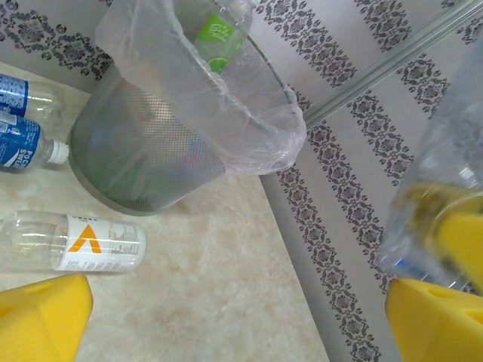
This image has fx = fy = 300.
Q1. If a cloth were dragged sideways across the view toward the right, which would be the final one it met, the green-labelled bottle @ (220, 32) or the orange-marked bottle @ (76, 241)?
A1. The green-labelled bottle

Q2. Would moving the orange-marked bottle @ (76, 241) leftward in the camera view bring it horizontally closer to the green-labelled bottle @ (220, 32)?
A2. No

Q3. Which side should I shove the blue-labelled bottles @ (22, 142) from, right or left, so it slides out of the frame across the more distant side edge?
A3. Left

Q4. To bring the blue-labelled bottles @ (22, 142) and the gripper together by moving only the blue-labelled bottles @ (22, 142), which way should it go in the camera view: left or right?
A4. Right

